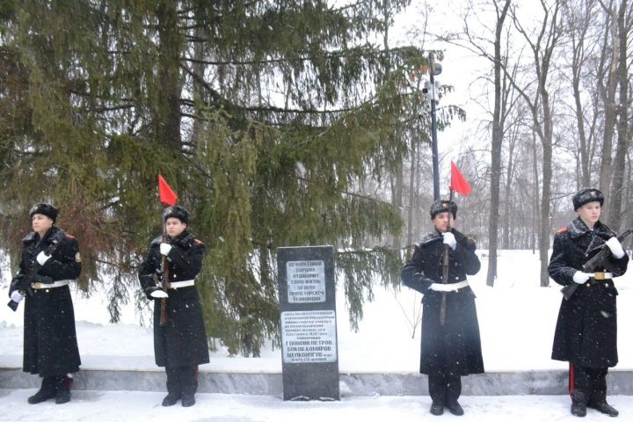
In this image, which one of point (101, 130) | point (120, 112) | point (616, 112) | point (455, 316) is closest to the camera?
point (455, 316)

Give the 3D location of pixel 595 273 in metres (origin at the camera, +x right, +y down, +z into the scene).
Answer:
(2.31, 0.52, 3.89)

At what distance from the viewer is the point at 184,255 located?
168 inches

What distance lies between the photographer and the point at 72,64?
5.97m

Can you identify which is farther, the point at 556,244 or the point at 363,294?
the point at 363,294

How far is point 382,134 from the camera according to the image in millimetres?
6207

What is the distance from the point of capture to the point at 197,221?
6484mm

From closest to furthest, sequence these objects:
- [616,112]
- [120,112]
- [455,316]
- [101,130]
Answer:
[455,316] < [101,130] < [120,112] < [616,112]

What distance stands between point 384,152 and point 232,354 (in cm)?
370

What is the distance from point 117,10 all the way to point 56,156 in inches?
76.1

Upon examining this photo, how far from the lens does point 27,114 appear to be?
5.76m

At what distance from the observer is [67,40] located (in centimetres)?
559

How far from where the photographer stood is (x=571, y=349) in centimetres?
394

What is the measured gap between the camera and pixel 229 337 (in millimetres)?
6578

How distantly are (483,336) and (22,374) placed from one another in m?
7.53

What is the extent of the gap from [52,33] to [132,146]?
1.54 meters

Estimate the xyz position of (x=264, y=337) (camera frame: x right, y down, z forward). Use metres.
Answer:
(-0.83, 1.99, 7.41)

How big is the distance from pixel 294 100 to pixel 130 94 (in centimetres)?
255

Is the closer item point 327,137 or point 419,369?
point 419,369

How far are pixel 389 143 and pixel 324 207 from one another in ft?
4.36

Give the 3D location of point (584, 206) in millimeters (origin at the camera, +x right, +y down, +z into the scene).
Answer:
(2256, -41, 3957)

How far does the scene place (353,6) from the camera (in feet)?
24.0
